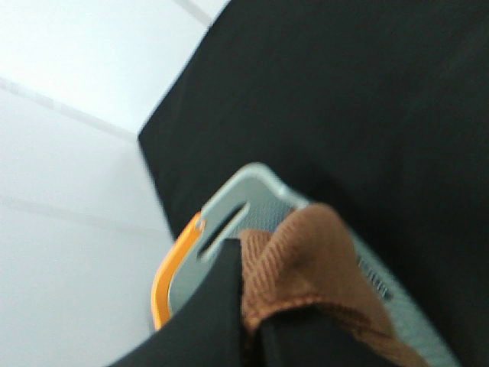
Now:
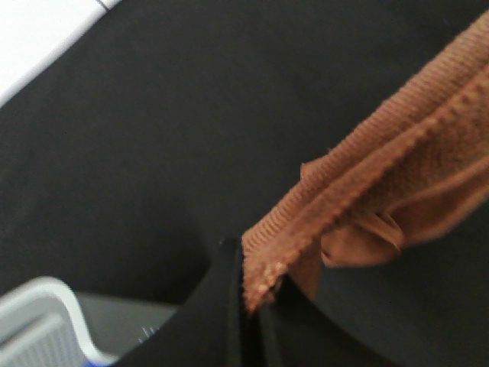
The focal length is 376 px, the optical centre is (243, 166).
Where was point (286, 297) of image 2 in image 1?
on the gripper
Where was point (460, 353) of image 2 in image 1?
out of view
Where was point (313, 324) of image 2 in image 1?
on the gripper
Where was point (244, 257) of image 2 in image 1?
on the gripper
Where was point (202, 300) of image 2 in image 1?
on the gripper
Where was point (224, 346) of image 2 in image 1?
on the gripper
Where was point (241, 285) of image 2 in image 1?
on the gripper
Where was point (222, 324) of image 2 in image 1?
on the gripper
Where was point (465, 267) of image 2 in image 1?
out of view
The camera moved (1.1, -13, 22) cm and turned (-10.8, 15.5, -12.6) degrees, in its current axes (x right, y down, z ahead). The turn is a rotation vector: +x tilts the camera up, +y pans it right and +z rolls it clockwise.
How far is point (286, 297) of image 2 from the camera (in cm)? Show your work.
Same point in image 1: it moves with the camera, so can't triangulate
Estimated depth ≈ 8.3 cm
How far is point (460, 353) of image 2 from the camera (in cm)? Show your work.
Same point in image 1: out of view, so can't triangulate
Estimated depth ≈ 32.2 cm
